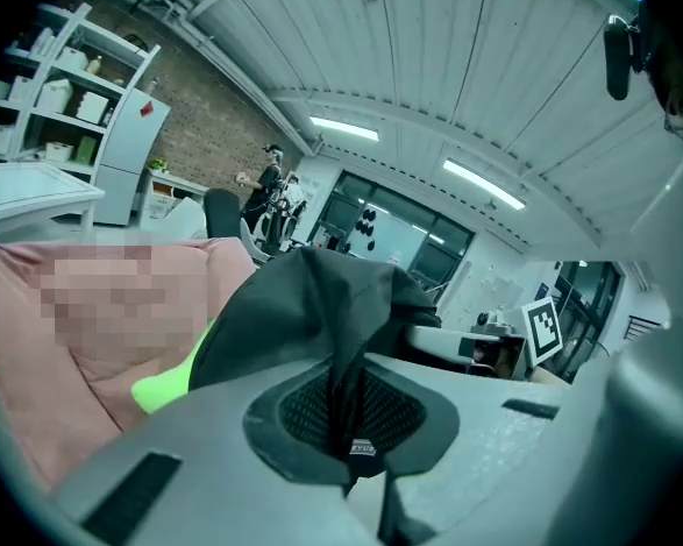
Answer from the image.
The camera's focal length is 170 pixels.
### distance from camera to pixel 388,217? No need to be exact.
That's 4.19 metres.

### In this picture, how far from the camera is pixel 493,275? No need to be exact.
2.87 metres.

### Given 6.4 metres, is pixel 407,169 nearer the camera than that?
Yes.

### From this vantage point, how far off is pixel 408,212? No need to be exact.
About 4.04 metres from the camera.

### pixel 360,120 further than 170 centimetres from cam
Yes.

